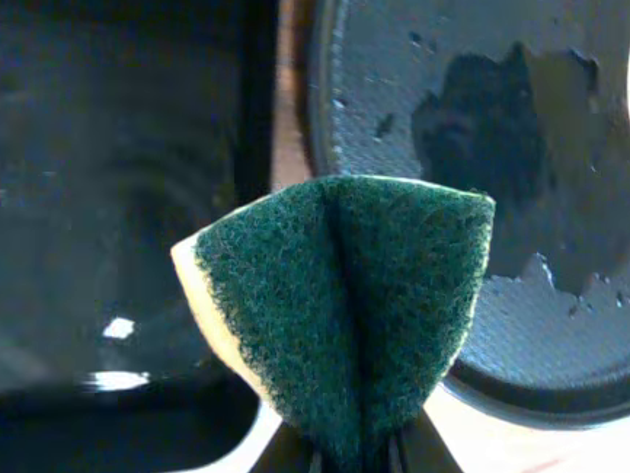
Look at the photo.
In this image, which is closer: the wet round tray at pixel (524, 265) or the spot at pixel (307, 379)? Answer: spot at pixel (307, 379)
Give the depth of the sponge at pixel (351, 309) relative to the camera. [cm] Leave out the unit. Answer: 8.5
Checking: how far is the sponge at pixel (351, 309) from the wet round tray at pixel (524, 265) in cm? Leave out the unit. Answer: 20.5
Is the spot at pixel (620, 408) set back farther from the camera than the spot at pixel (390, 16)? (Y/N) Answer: Y.
